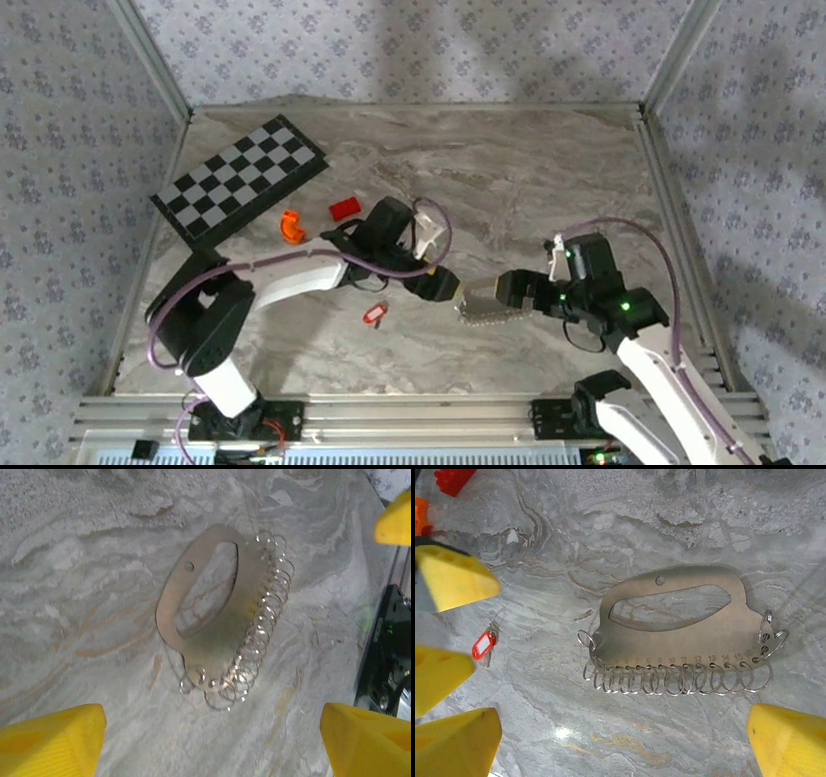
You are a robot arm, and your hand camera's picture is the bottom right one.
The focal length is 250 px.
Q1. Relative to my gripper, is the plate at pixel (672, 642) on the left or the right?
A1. right

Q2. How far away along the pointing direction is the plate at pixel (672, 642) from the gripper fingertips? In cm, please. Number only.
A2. 10.6

